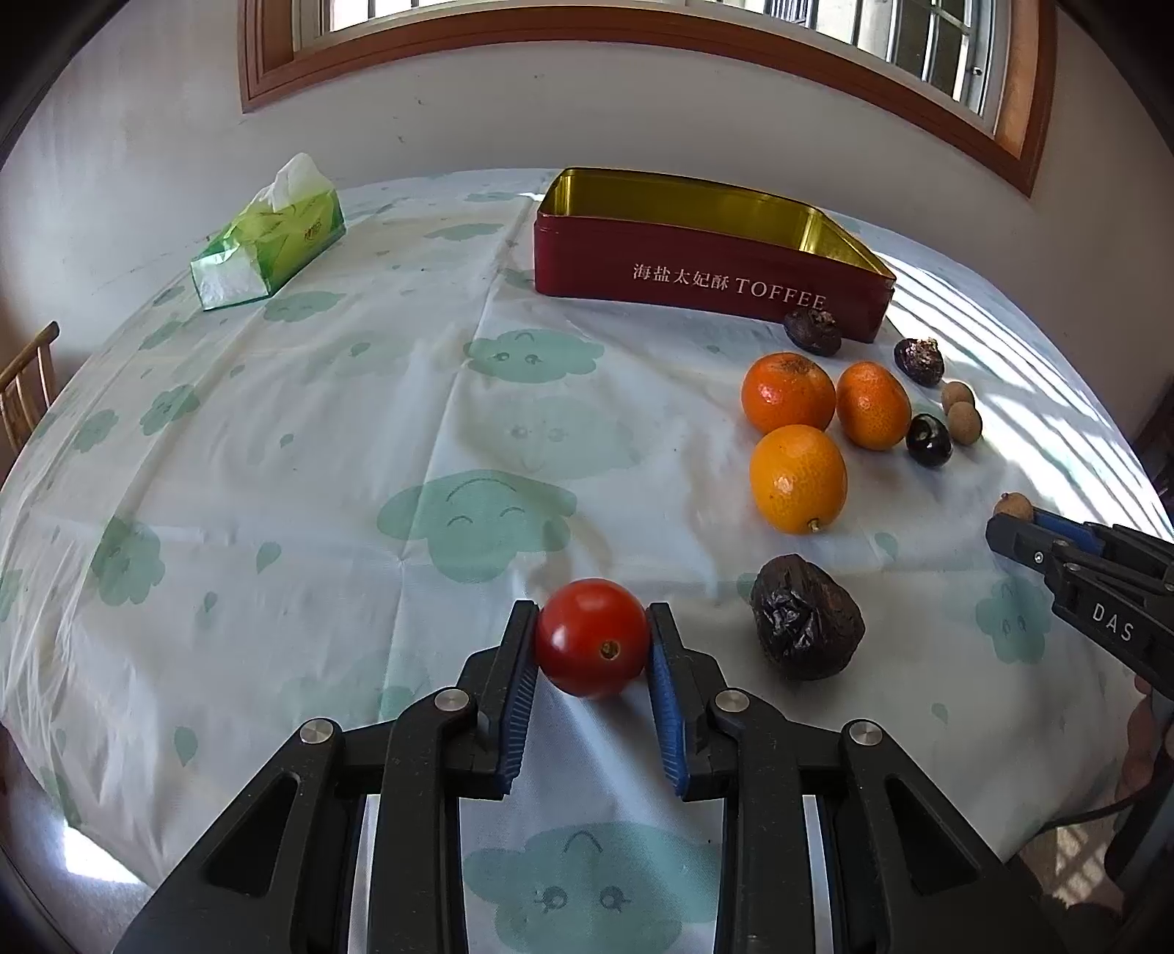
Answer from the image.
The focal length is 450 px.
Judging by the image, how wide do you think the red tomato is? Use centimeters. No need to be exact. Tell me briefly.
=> Just about 3 cm.
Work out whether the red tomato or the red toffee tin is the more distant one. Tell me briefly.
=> I think the red toffee tin.
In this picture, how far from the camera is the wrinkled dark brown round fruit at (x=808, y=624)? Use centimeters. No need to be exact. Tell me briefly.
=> The depth is 10 cm.
